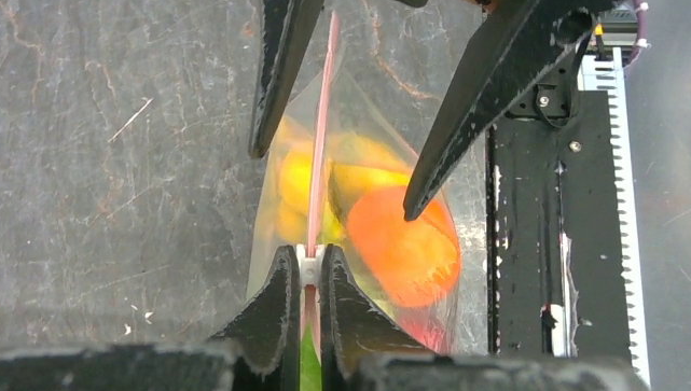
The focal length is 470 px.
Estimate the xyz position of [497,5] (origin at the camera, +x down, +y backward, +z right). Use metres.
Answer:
(-0.063, -0.156, 0.050)

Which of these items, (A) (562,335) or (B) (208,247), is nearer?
(A) (562,335)

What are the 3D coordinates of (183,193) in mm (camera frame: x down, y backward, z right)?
(-2, -488, -173)

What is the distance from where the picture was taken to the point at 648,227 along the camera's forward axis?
1.468 feet

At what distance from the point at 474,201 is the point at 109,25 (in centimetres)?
47.6

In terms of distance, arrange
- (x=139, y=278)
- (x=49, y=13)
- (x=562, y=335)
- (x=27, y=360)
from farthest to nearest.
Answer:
(x=49, y=13) → (x=139, y=278) → (x=562, y=335) → (x=27, y=360)

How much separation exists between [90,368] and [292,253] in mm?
99

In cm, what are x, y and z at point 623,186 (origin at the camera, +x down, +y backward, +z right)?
(-0.8, -45.9, 26.6)

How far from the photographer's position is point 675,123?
472 mm

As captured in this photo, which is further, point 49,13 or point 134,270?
point 49,13

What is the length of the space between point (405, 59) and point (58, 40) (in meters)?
0.423

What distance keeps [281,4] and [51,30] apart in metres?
0.571

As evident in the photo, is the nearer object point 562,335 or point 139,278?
point 562,335

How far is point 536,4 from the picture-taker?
0.385 ft

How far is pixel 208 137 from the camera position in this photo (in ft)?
1.651

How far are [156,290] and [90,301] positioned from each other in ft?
0.238

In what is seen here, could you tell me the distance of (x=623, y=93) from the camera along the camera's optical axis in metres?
0.484

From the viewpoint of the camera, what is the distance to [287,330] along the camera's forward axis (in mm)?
82

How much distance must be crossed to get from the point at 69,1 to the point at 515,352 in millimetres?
648

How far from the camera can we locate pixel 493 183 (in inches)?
18.55

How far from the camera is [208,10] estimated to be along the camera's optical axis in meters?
0.546

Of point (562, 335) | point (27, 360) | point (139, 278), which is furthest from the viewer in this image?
point (139, 278)

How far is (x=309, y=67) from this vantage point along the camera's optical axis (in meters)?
0.516
